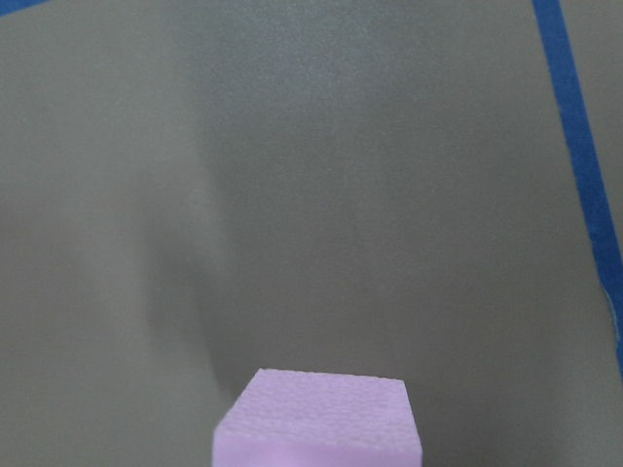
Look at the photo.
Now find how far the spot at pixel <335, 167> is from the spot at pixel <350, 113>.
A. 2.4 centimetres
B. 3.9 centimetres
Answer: A. 2.4 centimetres
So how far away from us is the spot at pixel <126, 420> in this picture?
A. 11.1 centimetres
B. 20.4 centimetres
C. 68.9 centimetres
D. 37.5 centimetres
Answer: B. 20.4 centimetres
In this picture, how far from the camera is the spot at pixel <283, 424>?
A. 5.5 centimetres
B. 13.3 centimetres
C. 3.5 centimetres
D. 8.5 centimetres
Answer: B. 13.3 centimetres
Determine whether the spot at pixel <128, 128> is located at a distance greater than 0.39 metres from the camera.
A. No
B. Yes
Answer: A. No
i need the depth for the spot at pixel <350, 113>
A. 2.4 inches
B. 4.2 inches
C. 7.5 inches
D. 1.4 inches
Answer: C. 7.5 inches
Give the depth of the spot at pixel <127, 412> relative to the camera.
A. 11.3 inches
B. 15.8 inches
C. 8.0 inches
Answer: C. 8.0 inches
